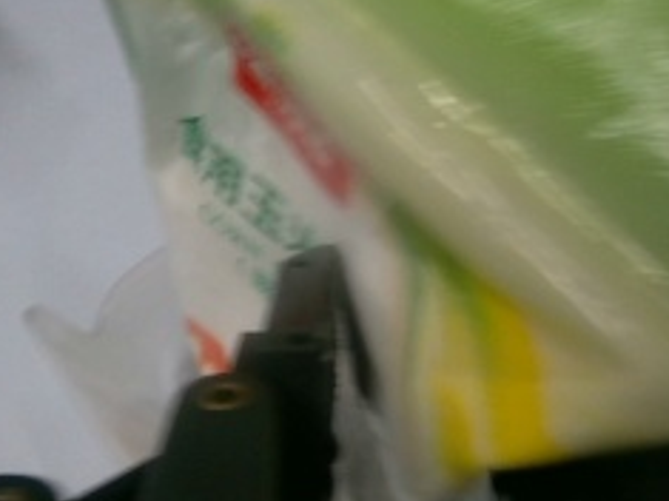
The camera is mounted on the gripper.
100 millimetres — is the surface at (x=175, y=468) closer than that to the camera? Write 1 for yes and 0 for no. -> 1
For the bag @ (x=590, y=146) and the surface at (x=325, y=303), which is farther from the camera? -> the surface at (x=325, y=303)
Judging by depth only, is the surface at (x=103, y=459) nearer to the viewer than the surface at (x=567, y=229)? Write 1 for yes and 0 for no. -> 0
